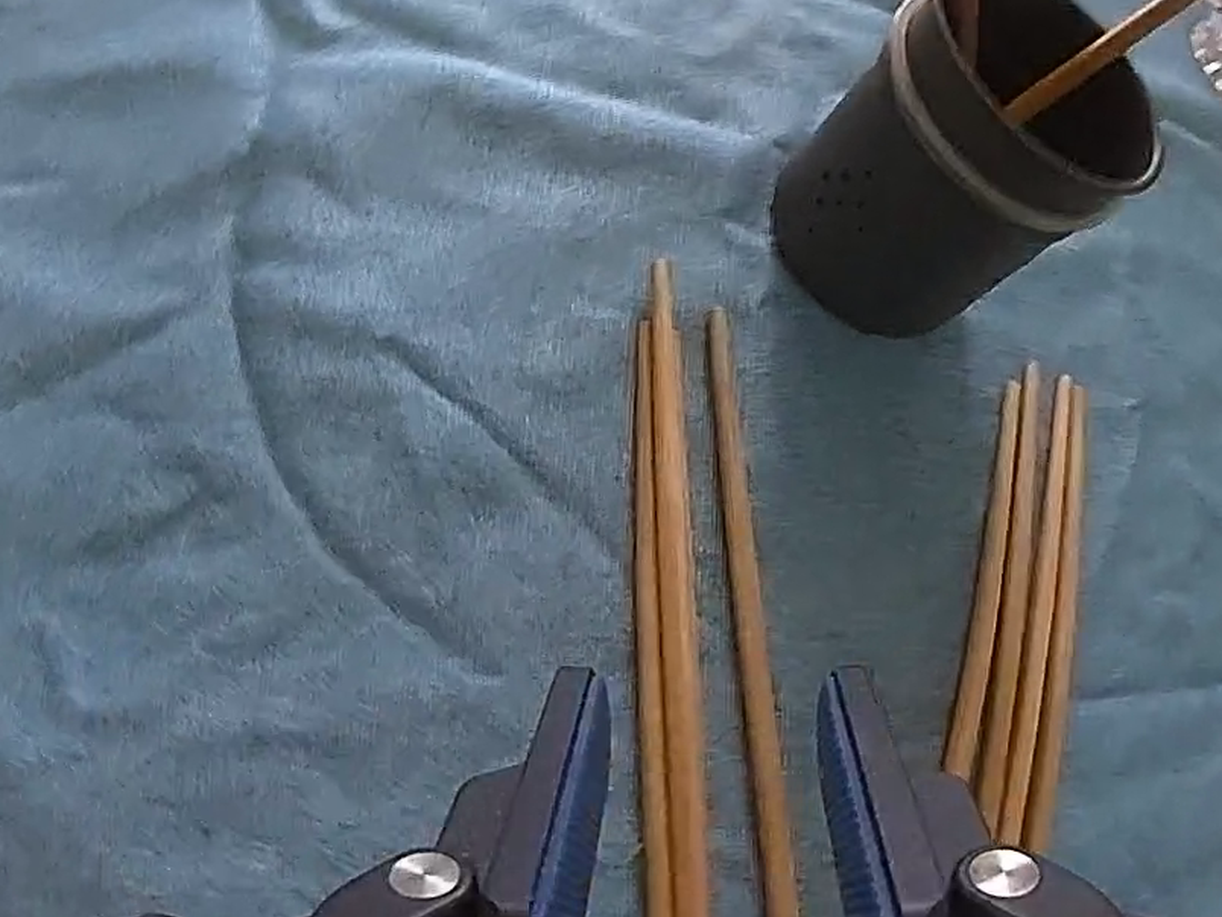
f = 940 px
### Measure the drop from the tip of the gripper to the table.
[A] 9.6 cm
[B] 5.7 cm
[A] 9.6 cm

